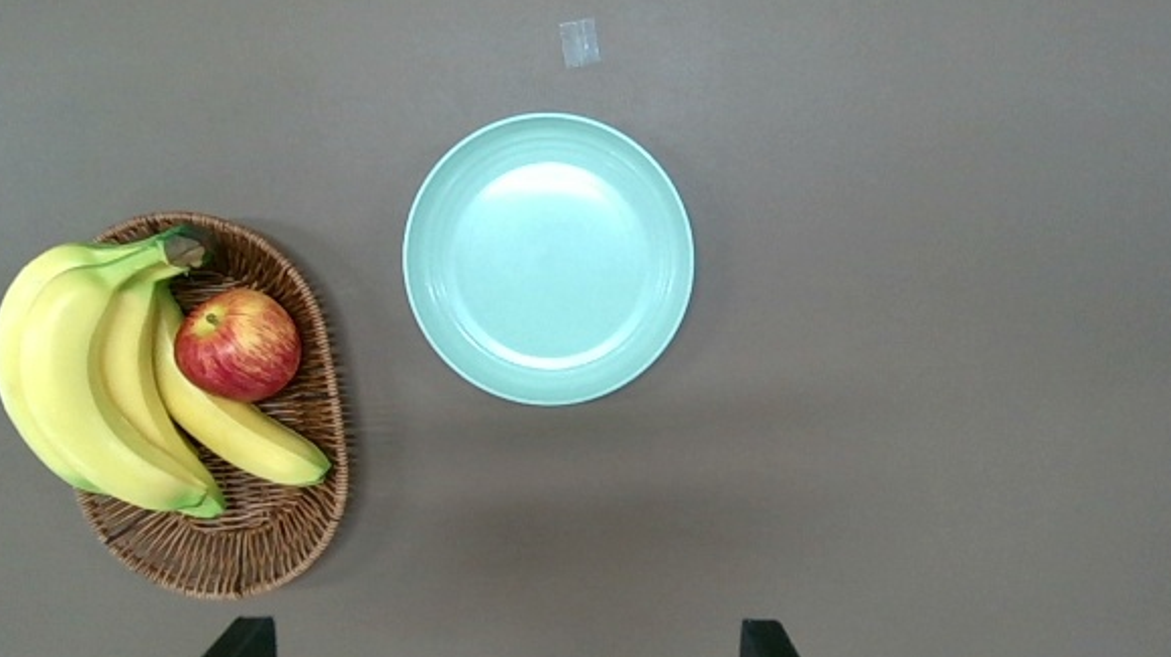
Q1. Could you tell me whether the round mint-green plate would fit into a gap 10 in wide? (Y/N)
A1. Y

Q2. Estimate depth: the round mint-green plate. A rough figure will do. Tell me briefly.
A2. About 22 in from the camera.

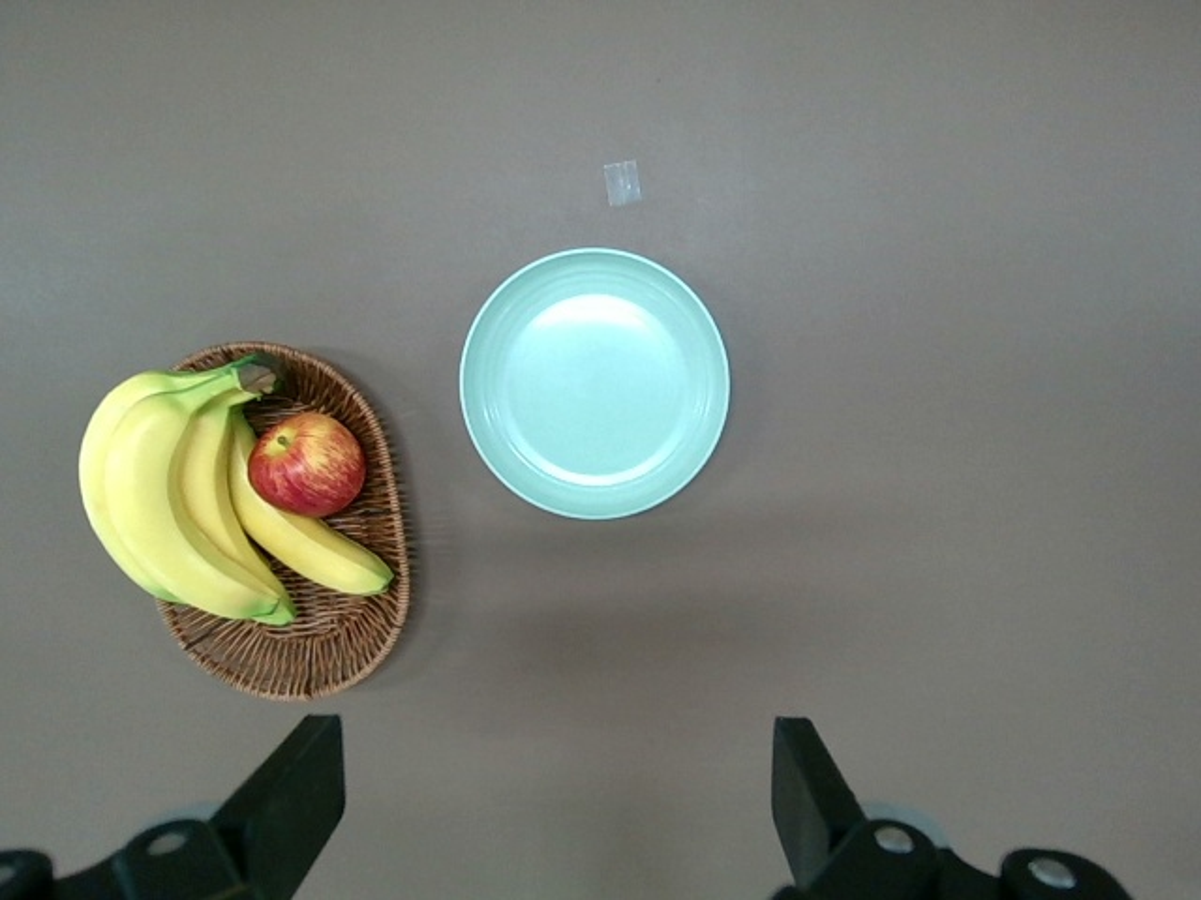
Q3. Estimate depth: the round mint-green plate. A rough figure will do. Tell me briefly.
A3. About 22 in from the camera.

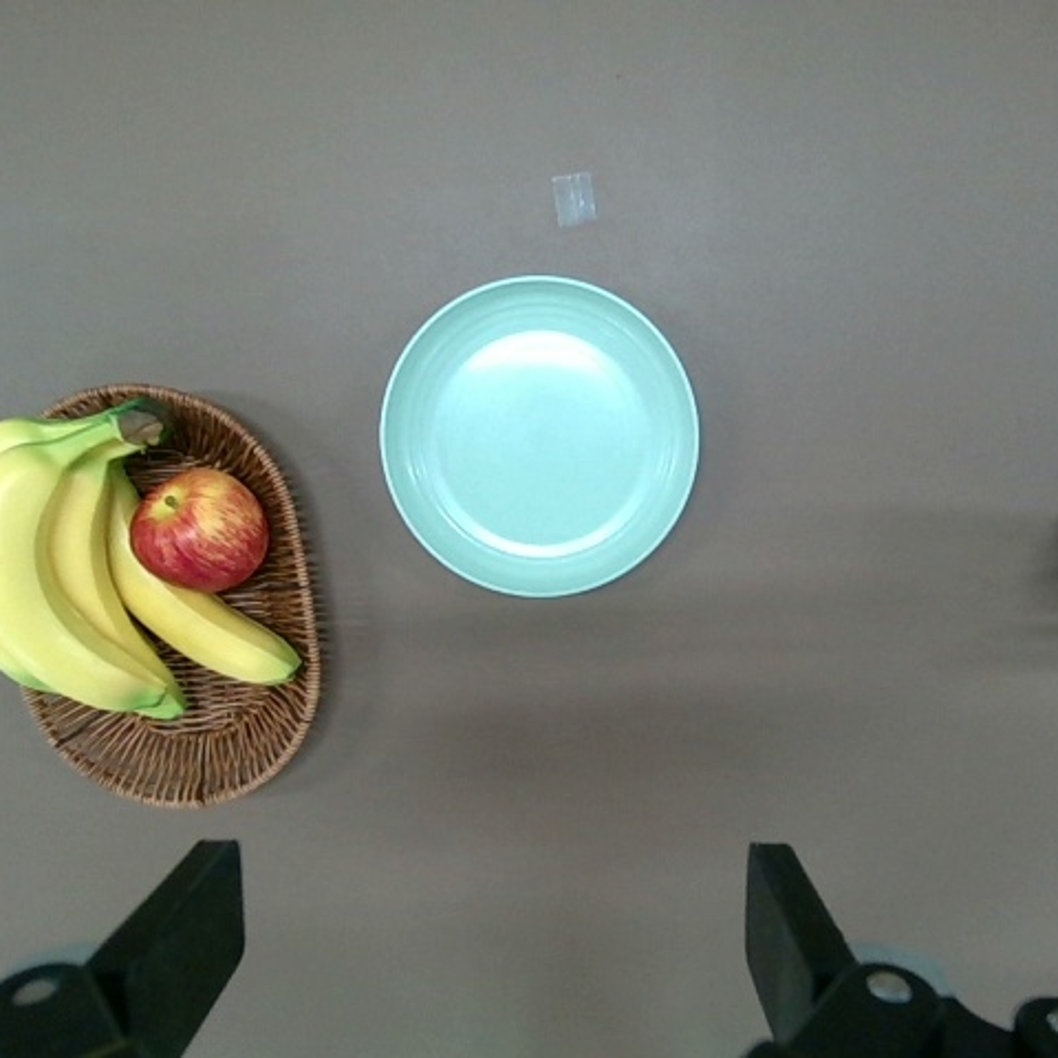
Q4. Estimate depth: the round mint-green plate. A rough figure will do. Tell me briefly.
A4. About 22 in from the camera.

